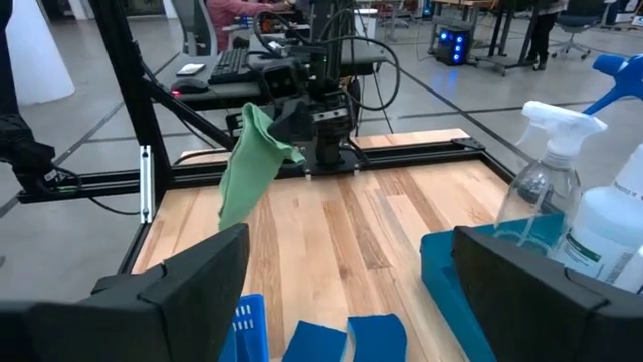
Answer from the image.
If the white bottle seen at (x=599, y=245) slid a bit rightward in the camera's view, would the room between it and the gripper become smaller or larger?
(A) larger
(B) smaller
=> A
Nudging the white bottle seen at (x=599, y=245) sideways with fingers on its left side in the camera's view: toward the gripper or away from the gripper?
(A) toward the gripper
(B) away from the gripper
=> B
